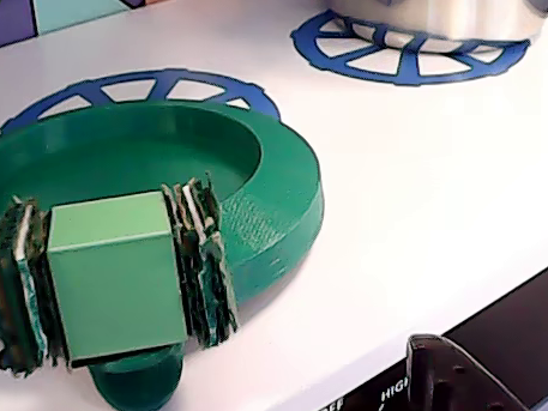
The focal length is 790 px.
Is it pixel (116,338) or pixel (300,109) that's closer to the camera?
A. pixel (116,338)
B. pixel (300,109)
A
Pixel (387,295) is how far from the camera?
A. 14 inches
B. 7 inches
B
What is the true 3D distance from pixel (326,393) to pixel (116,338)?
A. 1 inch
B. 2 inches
B
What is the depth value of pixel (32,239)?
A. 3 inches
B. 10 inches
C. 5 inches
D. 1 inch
C
